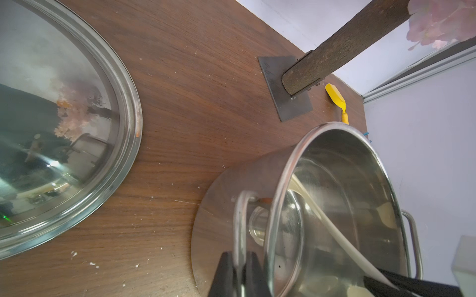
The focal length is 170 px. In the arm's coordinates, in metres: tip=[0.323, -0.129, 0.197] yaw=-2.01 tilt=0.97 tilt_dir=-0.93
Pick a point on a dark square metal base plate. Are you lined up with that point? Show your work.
Dark square metal base plate: pixel (293, 108)
Spot straight below the gripper: (167, 233)
Gap right in the picture ≈ 0.259 m
Gap up in the picture ≈ 0.267 m
Picture right, in the arm's axes = (cos(yaw), sin(yaw)) = (cos(-2.01), sin(-2.01)) = (-0.425, -0.905)
Picture up, in the arm's axes = (-sin(yaw), cos(yaw)) = (0.905, -0.425)
Move = gap right × picture right + gap up × picture up = 0.259 × (-0.425, -0.905) + 0.267 × (0.905, -0.425) = (0.132, -0.348) m
New position = tip + move = (0.323, -0.129) + (0.132, -0.348) = (0.455, -0.477) m
Distance to move = √(0.132² + (-0.348)²) = 0.372 m
Lined up (within 0.02 m)? 0.372 ≥ 0.02, so no
